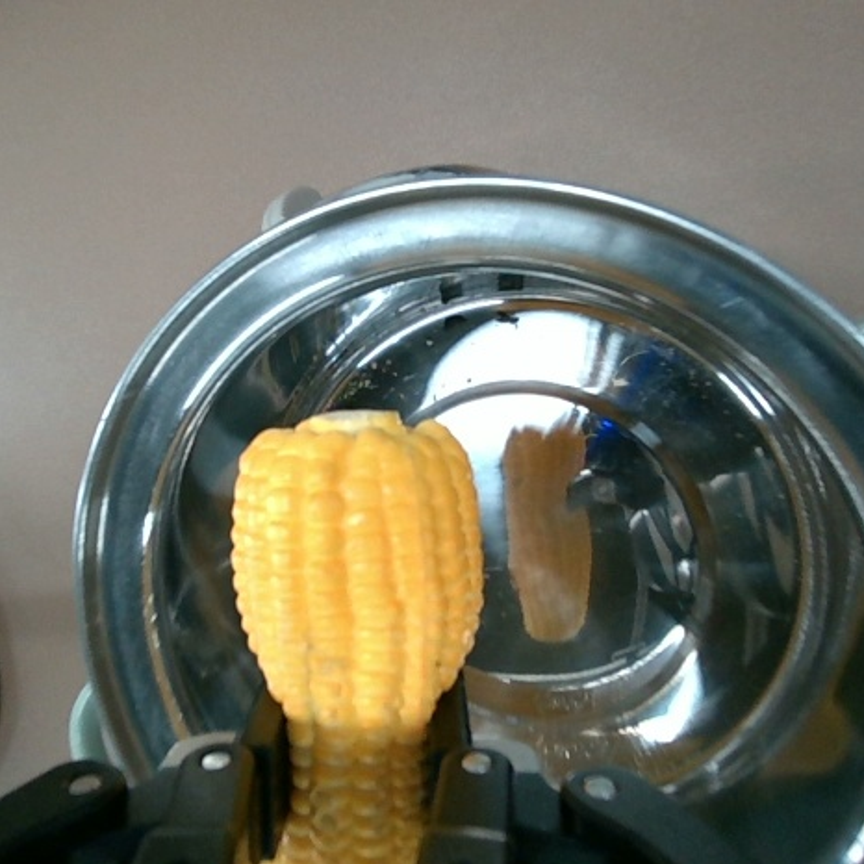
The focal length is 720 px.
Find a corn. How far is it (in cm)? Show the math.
Pixel: (356, 533)
Edges: (253, 650), (468, 650)
Size in pixels = 468 − 253 = 215 px
Physical size ≈ 4.0 cm
Depth = focal length × physical size ÷ size in pixels = 720 × 4.0 ÷ 215 = 13.4 cm
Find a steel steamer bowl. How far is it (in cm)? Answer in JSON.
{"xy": [785, 653], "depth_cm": 21.9}
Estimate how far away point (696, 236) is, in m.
0.16
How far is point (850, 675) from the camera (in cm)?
19.4
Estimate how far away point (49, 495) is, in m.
0.40
